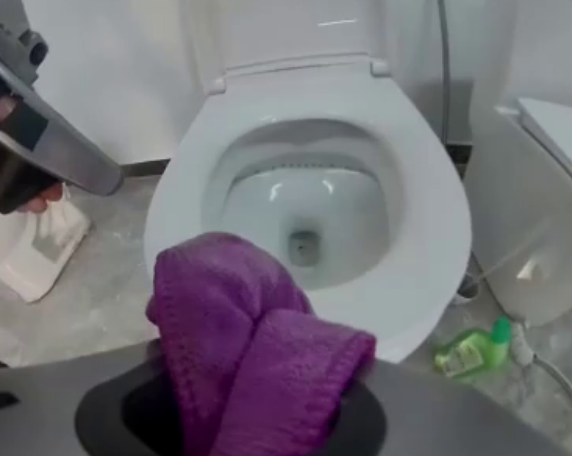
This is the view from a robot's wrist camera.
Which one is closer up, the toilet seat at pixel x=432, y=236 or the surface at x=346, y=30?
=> toilet seat at pixel x=432, y=236
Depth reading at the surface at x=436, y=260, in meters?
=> 0.180
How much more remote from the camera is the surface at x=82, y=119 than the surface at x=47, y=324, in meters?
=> 0.299
